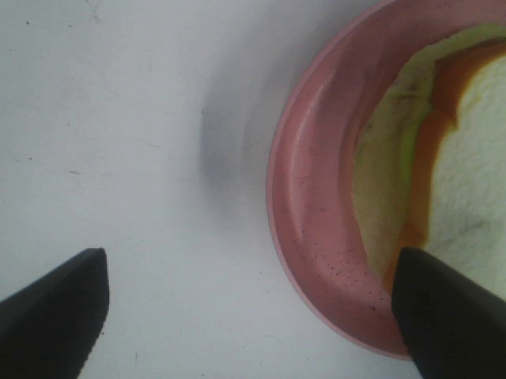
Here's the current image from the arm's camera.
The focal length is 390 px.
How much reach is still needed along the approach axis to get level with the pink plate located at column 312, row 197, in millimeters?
Around 100 mm to go.

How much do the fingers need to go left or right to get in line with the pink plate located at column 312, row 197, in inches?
1.4 in to the right to line up with the pink plate located at column 312, row 197.

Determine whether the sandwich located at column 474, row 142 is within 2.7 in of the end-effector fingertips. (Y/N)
N

